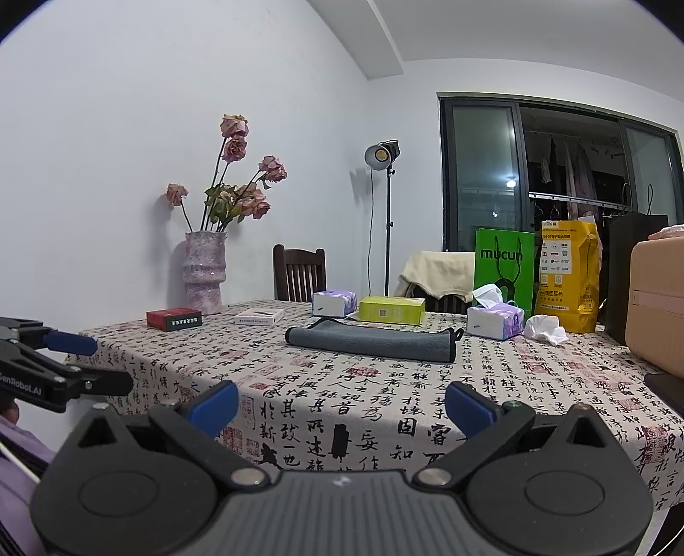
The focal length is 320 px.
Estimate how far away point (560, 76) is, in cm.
164.8
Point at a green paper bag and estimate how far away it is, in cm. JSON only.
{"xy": [504, 253], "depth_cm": 81.1}
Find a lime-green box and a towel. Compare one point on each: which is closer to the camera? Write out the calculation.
Lime-green box: at (374, 309), depth ≈ 83.9 cm
Towel: at (443, 275), depth ≈ 171.8 cm
Compare the depths: 83.9 < 171.8
Closer to the camera: lime-green box
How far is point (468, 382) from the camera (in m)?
0.40
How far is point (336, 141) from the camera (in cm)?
183.8
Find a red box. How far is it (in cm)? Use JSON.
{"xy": [169, 319], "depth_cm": 63.9}
